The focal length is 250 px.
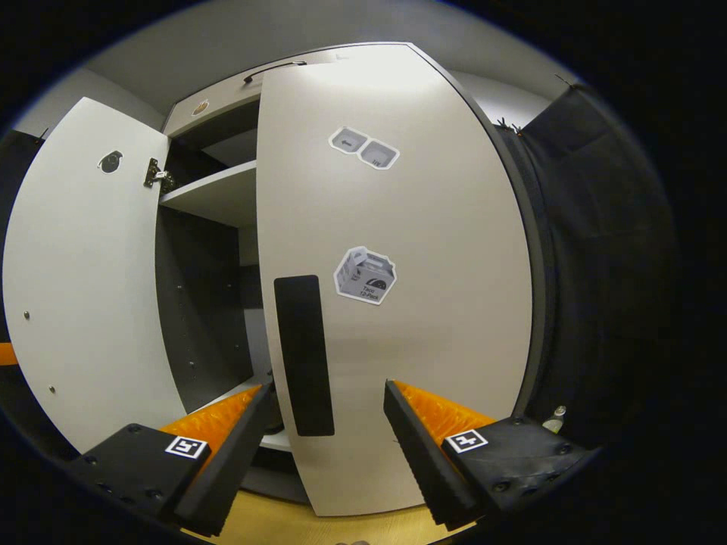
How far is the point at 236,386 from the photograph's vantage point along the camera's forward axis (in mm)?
432

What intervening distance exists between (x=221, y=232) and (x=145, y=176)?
0.247 metres

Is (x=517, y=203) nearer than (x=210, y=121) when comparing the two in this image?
Yes

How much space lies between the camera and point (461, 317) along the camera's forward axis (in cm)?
20.6

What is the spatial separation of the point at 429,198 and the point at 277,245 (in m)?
0.153

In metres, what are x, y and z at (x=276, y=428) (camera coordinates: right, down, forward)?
(-0.122, 0.272, 0.281)

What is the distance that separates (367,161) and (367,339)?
19.4cm

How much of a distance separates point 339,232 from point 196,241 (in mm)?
351

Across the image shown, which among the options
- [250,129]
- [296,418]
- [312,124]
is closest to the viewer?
[296,418]

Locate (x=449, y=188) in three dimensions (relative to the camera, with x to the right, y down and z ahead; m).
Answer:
(0.086, -0.091, 0.213)

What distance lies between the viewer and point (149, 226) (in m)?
0.265

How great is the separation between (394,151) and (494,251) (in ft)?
0.482

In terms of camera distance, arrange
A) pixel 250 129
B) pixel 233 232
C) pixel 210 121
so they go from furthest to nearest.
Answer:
pixel 233 232 > pixel 250 129 > pixel 210 121

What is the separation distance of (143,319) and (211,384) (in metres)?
0.213

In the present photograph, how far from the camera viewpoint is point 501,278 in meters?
0.204

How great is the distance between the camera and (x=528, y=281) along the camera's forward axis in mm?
200

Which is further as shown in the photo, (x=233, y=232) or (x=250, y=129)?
(x=233, y=232)

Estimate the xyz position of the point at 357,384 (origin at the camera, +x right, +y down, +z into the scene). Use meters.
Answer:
(-0.002, 0.121, 0.210)

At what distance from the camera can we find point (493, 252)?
20.6 centimetres

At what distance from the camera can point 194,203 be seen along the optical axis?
34.4 centimetres

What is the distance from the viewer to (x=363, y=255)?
0.217m

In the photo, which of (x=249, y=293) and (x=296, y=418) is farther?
(x=249, y=293)

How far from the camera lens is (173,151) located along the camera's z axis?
305 mm
